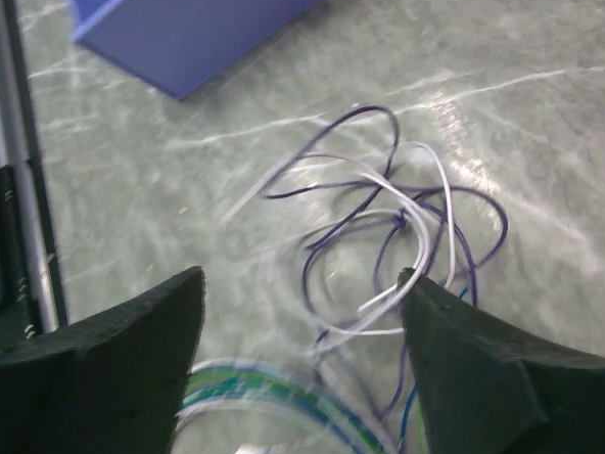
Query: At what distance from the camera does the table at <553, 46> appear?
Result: About 18.1 cm
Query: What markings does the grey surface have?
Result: Pale, marble-like veins
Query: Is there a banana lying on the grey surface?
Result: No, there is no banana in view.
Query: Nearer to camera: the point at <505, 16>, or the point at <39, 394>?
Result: The point at <39, 394>
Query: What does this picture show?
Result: A tangle of purple and white cables or cords lies on a grey surface, with dark gripper fingers in front, a roll-like ring with a green and blue edge near the bottom, and part of a blue-purple container at the top.
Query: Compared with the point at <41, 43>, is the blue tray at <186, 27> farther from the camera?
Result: Nope
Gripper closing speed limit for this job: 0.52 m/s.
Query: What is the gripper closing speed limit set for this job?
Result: 0.52 m/s
